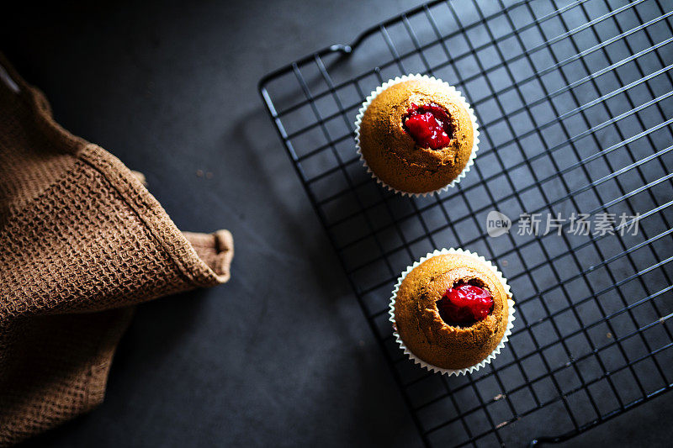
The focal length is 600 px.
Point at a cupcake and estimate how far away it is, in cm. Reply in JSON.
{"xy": [416, 134], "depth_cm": 32.2}
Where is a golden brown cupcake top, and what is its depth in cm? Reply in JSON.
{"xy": [431, 322], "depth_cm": 31.7}
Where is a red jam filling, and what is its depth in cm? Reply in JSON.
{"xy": [464, 304], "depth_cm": 31.0}
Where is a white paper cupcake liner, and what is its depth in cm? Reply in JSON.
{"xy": [485, 359], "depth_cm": 34.9}
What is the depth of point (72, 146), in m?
0.36
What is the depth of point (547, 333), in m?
0.39
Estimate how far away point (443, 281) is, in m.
0.32
